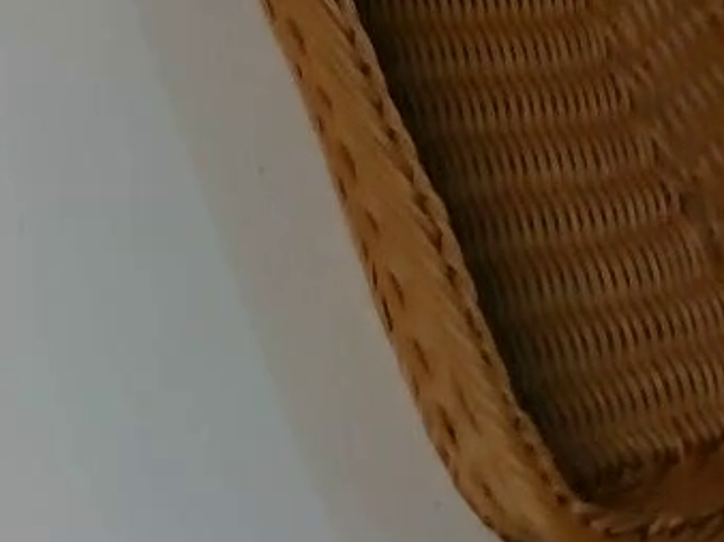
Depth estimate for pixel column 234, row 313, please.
0.429 m

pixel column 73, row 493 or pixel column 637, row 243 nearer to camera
pixel column 73, row 493

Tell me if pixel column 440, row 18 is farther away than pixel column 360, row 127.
yes

